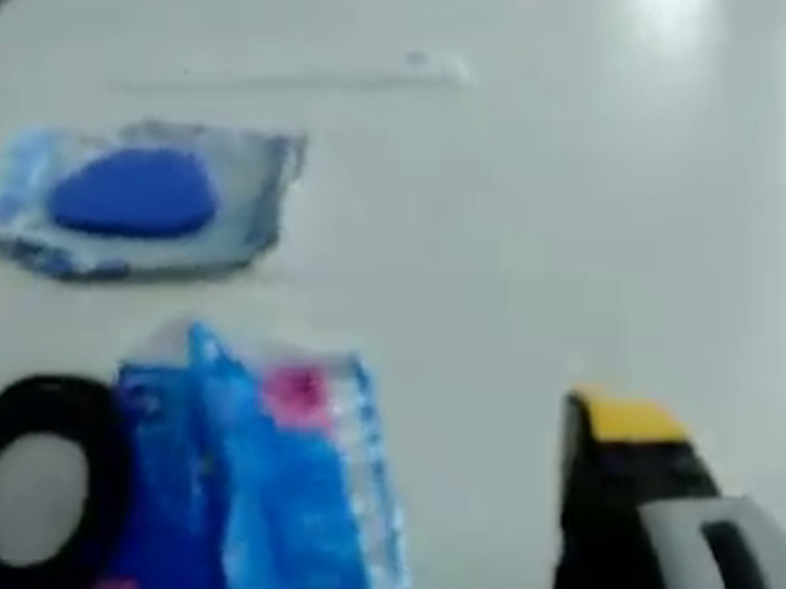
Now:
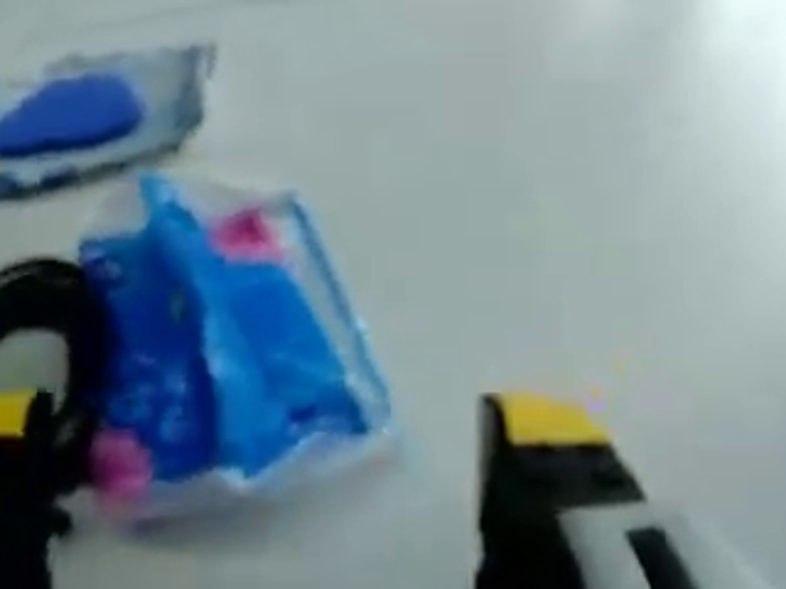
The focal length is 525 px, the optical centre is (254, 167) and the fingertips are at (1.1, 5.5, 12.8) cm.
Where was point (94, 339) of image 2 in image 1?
[116, 478]
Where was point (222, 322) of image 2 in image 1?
[248, 512]
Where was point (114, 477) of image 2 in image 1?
out of view
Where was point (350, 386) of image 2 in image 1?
[371, 583]
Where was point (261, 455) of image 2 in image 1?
out of view
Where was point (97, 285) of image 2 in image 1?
[129, 418]
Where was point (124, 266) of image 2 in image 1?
[163, 402]
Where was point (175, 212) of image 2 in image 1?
[222, 366]
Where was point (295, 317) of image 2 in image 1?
[329, 501]
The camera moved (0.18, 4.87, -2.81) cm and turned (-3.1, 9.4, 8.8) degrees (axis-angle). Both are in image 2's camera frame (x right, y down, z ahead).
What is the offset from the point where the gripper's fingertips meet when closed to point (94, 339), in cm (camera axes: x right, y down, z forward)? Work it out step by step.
Same point in image 1: (116, 478)
Lens distortion: too large to triangulate
Depth by eye ≈ 19.5 cm
Right of the camera ≈ -6.4 cm
Down from the camera ≈ 6.9 cm
From the fingertips = (right, down, depth) − fingertips = (-6.4, 6.9, 19.5) − (1.1, 5.5, 12.8) = (-7.5, 1.4, 6.7) cm
Between the fingers? no
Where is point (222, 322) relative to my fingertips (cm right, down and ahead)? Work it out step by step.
Same point in image 1: (248, 512)
Lens distortion: too large to triangulate
Depth by eye ≈ 17.1 cm
Right of the camera ≈ -1.1 cm
Down from the camera ≈ 5.2 cm
From the fingertips = (right, down, depth) − fingertips = (-1.1, 5.2, 17.1) − (1.1, 5.5, 12.8) = (-2.2, -0.3, 4.3) cm
Between the fingers? no
